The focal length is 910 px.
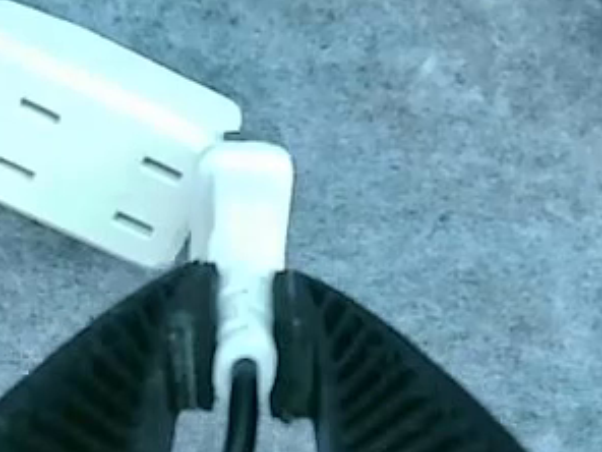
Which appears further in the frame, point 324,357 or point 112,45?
point 112,45

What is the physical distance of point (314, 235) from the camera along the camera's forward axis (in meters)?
0.18

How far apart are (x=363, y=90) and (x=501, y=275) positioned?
0.05m

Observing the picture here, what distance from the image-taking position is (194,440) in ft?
0.70

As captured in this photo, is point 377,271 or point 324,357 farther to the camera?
point 377,271

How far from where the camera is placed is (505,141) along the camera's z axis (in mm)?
173

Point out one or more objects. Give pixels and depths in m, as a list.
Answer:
- socket block (55, 149): 0.152 m
- white plug (245, 202): 0.138 m

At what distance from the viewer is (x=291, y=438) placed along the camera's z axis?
8.31 inches

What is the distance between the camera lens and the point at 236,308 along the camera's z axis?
4.94 inches

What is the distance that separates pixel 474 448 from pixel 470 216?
92 mm

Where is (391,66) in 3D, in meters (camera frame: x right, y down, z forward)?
(0.016, -0.029, 0.165)

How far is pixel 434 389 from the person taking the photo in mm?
103

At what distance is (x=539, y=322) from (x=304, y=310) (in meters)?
0.09

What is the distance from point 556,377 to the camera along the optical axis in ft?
0.67

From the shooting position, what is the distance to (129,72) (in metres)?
0.15

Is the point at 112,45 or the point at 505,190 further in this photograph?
the point at 505,190

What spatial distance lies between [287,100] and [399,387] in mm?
78

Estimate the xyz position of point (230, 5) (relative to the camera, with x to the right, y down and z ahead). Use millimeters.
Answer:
(-12, -39, 159)
